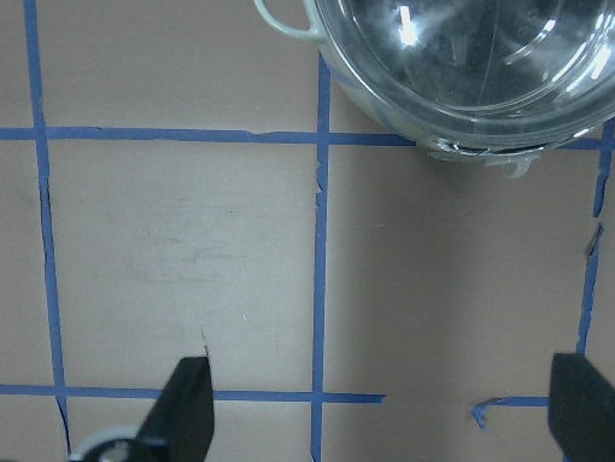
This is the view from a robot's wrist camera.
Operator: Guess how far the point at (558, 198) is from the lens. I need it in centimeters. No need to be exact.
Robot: It's about 47 cm away.
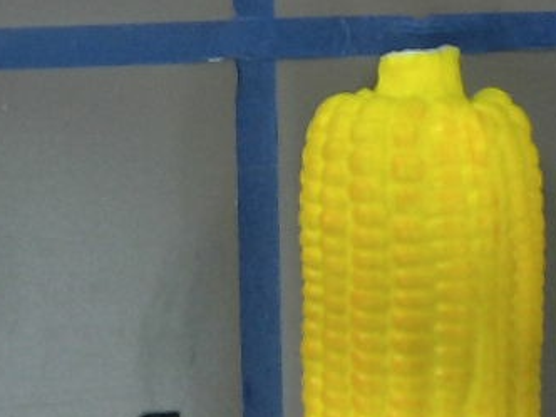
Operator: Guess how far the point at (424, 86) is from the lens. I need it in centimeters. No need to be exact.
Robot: It's about 15 cm away.
